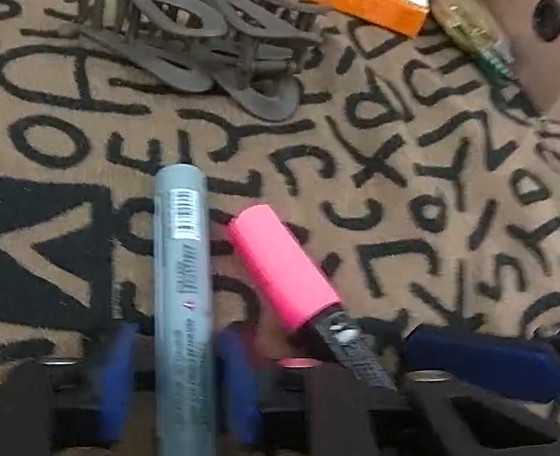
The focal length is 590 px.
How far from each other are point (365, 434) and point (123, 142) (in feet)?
0.52

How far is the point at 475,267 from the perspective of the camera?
230mm

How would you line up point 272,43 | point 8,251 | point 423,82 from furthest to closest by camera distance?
point 423,82 → point 272,43 → point 8,251

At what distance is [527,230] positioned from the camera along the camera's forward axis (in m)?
0.25

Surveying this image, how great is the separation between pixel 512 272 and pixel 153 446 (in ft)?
0.53

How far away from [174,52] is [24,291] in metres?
0.12

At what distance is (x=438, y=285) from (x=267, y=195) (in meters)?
0.07

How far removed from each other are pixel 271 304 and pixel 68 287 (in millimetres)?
63

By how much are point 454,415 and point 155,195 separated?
123mm

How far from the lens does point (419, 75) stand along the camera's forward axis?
0.30 meters

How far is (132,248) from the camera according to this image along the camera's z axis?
0.603 ft

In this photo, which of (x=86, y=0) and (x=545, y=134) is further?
(x=545, y=134)

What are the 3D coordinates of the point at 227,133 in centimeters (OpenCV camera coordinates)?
(-2.1, -3.8, 23.3)

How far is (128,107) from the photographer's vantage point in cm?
22.2

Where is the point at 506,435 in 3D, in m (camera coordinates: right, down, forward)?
(0.036, 0.031, 0.082)

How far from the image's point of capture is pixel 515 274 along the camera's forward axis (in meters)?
0.23

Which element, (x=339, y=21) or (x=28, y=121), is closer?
(x=28, y=121)

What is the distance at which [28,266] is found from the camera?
0.17 metres

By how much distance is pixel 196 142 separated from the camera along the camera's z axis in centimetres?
22.3

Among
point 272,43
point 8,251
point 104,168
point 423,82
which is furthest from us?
point 423,82

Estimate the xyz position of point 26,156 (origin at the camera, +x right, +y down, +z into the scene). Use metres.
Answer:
(-0.087, -0.024, 0.191)

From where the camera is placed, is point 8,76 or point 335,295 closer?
point 335,295

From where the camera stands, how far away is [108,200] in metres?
0.19
